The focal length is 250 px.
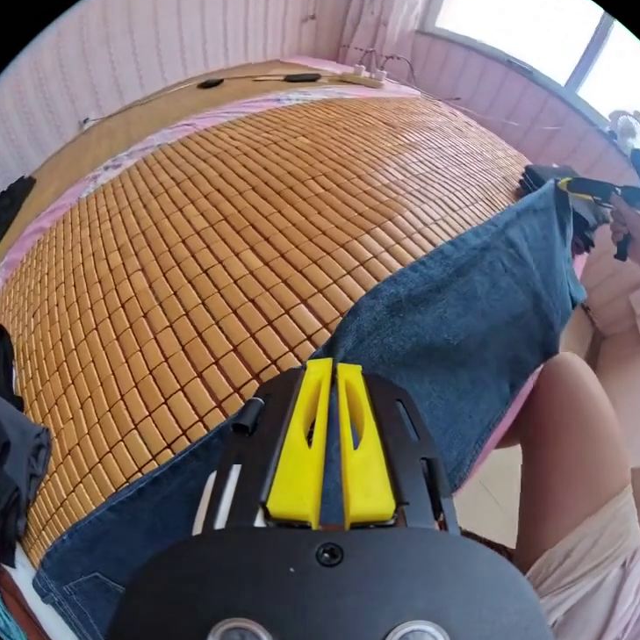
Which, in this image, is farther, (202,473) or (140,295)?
(140,295)

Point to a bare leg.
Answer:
[573, 431]

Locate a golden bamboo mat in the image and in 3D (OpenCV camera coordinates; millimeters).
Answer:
(213, 220), at (-183, -175, 396)

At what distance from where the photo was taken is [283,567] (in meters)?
0.036

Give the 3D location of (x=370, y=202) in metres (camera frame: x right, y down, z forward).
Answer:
(0.092, -0.224, 0.439)

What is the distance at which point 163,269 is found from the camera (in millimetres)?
347

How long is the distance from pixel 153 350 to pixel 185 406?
9.3 cm

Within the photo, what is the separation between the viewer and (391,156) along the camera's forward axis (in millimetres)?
536

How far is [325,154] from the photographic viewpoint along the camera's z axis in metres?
0.509

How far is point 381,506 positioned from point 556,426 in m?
0.441

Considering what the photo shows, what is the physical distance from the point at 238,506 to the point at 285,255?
1.143ft

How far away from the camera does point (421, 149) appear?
582 mm

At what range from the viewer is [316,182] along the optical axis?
460mm

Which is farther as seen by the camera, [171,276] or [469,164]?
[469,164]

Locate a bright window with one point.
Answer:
(529,10)

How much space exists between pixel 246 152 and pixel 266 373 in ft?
1.708

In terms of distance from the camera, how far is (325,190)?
1.473 ft

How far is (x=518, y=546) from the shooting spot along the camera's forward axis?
0.684 ft

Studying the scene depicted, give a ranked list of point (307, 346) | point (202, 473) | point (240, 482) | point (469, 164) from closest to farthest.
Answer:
point (240, 482)
point (202, 473)
point (307, 346)
point (469, 164)

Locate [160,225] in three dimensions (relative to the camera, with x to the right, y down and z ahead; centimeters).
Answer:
(-29.1, -18.2, 39.0)

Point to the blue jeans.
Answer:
(459,317)
